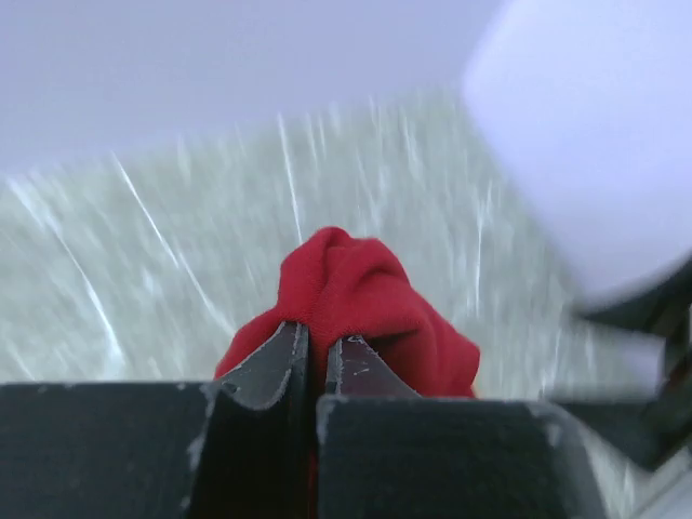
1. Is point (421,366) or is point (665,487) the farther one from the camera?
Point (665,487).
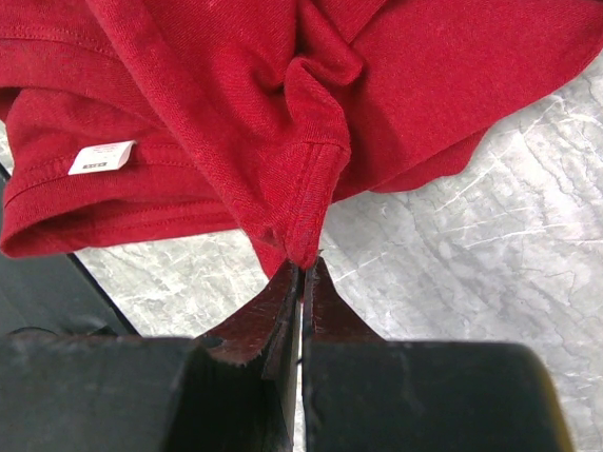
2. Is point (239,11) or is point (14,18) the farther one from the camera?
Point (14,18).
